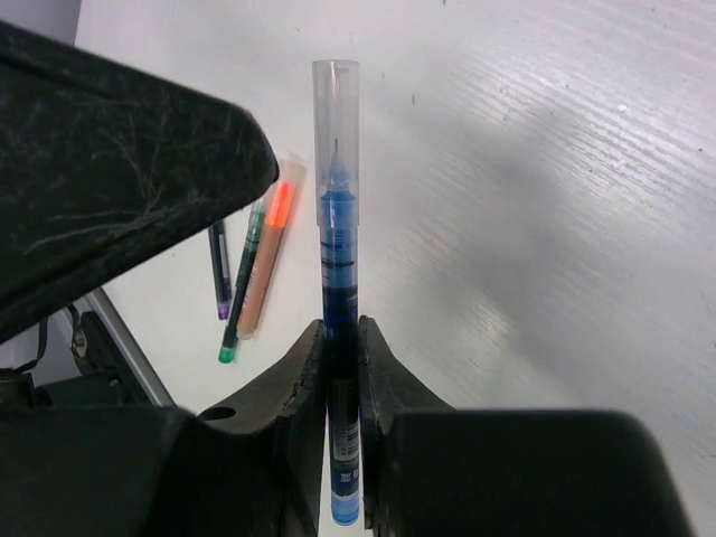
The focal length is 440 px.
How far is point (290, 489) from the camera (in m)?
0.068
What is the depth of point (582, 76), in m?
0.155
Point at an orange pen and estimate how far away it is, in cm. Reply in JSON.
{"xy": [292, 170], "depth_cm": 25.2}
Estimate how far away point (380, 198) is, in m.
0.216
